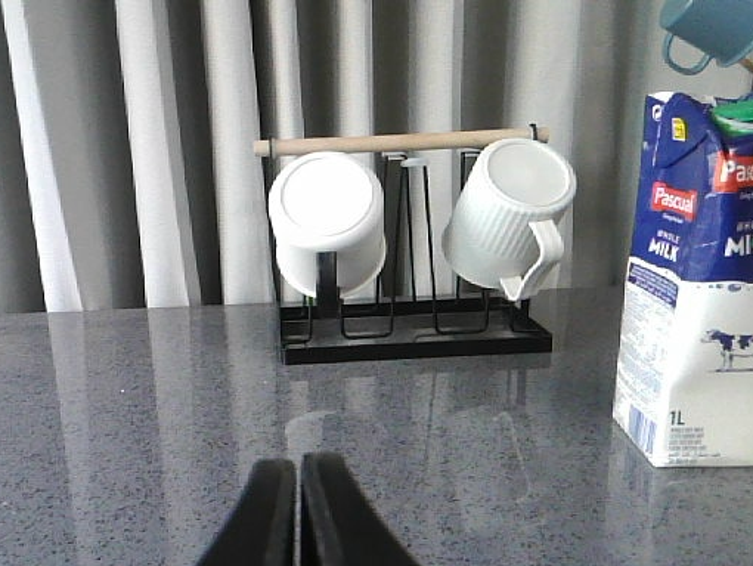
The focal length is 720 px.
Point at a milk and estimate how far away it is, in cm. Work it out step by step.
Position in the image: (712, 283)
Opposite edges: (699, 101), (699, 466)
Apparent size = 466 − 101 = 365 px
Physical size ≈ 19.8 cm
Distance = focal length × physical size ÷ apparent size = 720 × 19.8 ÷ 365 = 39.1 cm
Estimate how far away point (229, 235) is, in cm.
75.7
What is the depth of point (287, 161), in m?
0.65
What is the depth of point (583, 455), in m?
0.43
